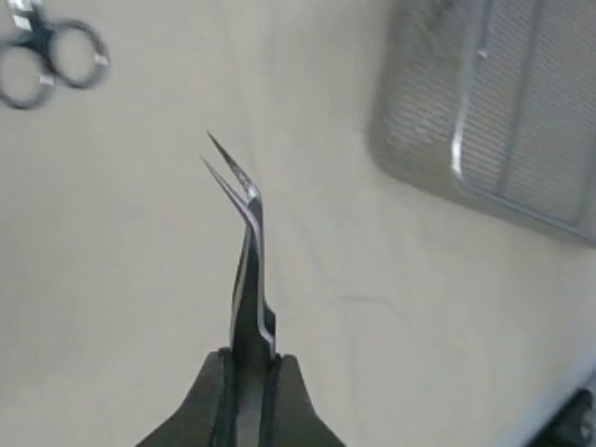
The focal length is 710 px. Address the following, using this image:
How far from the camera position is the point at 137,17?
1.055 ft

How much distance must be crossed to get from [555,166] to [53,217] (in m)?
0.452

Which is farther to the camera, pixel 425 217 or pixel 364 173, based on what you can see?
pixel 425 217

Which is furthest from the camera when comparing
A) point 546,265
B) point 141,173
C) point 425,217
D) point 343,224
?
point 546,265

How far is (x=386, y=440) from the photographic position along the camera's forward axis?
487 mm

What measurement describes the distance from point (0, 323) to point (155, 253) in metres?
0.079

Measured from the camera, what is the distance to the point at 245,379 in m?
0.128

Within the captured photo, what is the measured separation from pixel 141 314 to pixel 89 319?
0.090 feet

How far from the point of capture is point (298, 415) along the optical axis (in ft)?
0.341

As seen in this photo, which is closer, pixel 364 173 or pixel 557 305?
pixel 364 173

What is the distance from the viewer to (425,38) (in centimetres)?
44.0

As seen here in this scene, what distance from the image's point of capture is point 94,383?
0.323 metres

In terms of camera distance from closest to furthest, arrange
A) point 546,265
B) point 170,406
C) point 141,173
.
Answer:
point 141,173 → point 170,406 → point 546,265

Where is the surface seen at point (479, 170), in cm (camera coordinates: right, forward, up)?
(13.4, 53.1, 3.9)

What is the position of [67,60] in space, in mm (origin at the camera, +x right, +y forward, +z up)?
(-97, 301, 68)

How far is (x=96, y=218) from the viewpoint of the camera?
31.6cm

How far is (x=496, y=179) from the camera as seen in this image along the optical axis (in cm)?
54.9

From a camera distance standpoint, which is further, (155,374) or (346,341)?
(346,341)

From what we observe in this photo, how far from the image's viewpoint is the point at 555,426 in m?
0.681

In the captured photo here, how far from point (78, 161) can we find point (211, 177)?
73 millimetres

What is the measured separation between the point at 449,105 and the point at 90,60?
190mm

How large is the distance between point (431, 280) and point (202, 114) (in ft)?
0.748

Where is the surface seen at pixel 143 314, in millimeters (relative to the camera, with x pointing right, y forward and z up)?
(-74, 338, -44)
